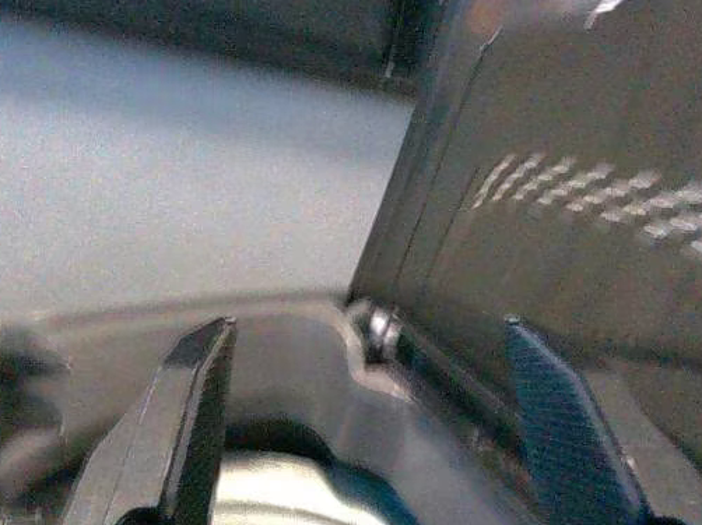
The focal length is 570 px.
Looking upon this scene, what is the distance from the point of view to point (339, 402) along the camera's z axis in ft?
1.28

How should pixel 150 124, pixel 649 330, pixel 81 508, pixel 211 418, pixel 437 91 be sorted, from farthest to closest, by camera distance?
pixel 150 124 > pixel 437 91 > pixel 649 330 > pixel 211 418 > pixel 81 508

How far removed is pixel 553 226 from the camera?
1.013 feet

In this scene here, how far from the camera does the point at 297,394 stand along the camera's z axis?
1.317ft

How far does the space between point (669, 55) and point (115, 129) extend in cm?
41.4

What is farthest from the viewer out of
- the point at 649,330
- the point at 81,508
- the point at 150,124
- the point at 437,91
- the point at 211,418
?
the point at 150,124

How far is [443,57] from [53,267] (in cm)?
38.0

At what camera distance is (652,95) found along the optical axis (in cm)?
27.5

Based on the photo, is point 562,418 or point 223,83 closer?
point 562,418

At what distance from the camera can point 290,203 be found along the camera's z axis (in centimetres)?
59.1

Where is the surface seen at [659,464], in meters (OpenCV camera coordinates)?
(0.039, 0.026, 0.075)

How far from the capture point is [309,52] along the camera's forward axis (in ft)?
1.73

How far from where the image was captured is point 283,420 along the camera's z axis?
16.07 inches

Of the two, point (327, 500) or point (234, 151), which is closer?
point (327, 500)

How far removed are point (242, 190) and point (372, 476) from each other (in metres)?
0.31

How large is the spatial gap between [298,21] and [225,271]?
253 millimetres

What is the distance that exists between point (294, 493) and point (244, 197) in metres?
0.29

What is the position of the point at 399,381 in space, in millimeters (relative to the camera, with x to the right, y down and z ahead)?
(31, 79, 376)

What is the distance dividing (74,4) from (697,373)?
46.1 cm

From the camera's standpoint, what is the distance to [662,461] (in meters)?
0.07

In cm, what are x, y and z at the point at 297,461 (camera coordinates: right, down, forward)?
(-4.0, 14.8, 41.9)

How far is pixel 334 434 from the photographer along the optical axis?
39.6cm

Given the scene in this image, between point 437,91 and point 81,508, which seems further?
point 437,91
